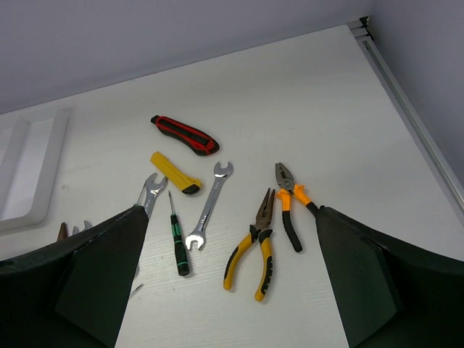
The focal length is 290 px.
### Before I do anything, I need to know how wide the red utility knife at pixel <204, 145> is. Roughly is fine.
It measures about 3 cm.

### What's the as-the-crow-flies distance from the red utility knife at pixel <204, 145> to the white tray at pixel <31, 134>? Roughly is fine.
Best guess: 42 cm.

